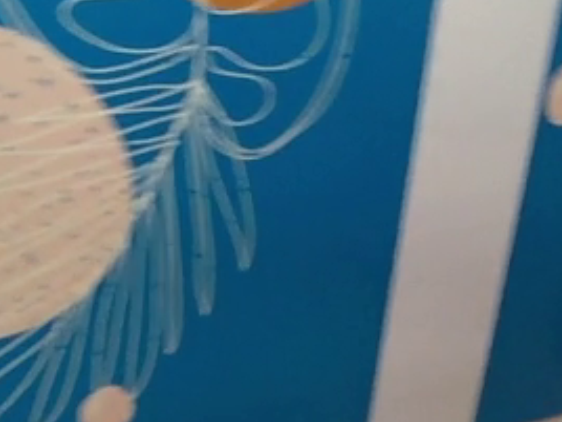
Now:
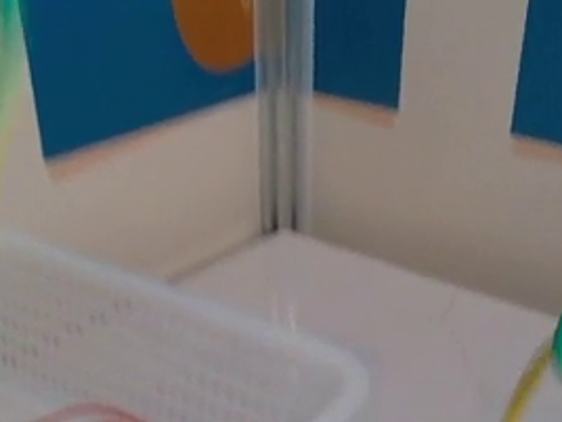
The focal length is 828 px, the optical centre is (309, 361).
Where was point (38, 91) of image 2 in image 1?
[485, 386]
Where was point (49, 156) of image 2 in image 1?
out of view
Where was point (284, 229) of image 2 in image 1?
out of view
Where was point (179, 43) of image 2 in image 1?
out of view
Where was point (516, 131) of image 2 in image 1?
out of view
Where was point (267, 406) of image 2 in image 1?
out of view
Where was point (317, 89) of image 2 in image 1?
out of view
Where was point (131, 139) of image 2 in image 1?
out of view
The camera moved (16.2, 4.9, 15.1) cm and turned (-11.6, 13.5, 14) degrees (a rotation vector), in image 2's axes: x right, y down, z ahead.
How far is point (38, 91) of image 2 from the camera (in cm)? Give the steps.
In image 1: (485, 386)
Lens distortion: small
Without the rotation = (485, 386) rotated by (11.6, -13.5, -14) degrees = (270, 199)
Parallax in x = 270 - 38 = 232 px
Pixels from centre = 270 - 309 = -39 px
Depth = (focal length · move right - pixels from centre · move ahead) / parallax = (828 · 16.2 - (-39) · 15.1) / 232 = (13413.6 - (-588.9)) / 232 = 14002.5 / 232 = 60.4 cm
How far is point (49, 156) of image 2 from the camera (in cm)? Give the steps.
In image 1: out of view, so can't triangulate
Depth ≈ 62.4 cm
